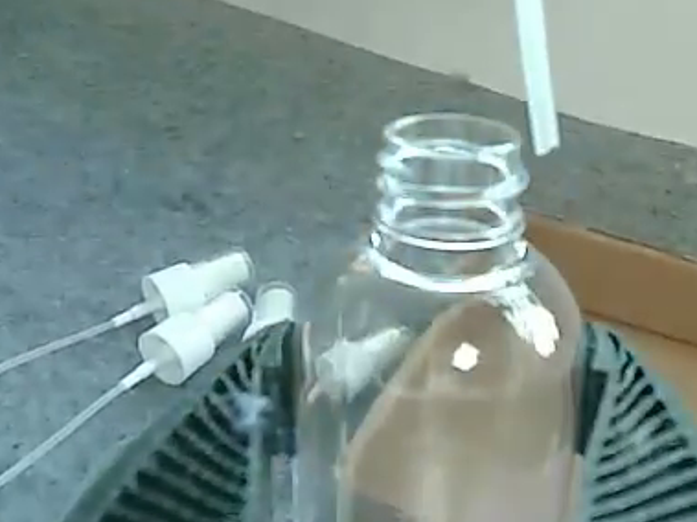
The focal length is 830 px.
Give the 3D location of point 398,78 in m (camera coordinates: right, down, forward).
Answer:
(0.031, -0.117, 0.523)

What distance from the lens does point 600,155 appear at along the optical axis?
1.501 feet

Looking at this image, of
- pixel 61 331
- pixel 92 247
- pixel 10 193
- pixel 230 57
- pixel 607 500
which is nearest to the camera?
pixel 607 500

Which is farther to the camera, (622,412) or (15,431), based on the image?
(15,431)

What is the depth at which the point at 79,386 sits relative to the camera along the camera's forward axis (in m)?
0.32

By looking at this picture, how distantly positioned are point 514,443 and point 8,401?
252 millimetres

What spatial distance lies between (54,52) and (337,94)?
0.18 metres

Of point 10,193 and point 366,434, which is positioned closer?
point 366,434

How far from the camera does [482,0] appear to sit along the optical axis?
49.1cm

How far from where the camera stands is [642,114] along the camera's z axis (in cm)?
46.7

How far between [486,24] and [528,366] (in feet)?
1.40

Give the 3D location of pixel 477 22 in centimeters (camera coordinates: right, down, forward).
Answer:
(7.9, -14.8, 50.0)

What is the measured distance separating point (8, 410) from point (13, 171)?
0.519 feet

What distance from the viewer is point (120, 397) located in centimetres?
31.9

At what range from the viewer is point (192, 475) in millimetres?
95

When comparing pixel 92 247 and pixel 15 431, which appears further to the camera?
pixel 92 247

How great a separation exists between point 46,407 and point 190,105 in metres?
0.22

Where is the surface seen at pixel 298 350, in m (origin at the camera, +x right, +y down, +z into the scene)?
(-0.007, 0.012, 0.118)

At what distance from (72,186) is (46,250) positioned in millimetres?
49

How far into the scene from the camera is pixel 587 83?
1.567ft

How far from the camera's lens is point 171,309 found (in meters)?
0.33

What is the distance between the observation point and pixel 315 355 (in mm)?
114

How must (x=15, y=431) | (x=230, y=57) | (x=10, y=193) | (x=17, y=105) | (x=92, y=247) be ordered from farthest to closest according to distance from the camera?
1. (x=230, y=57)
2. (x=17, y=105)
3. (x=10, y=193)
4. (x=92, y=247)
5. (x=15, y=431)
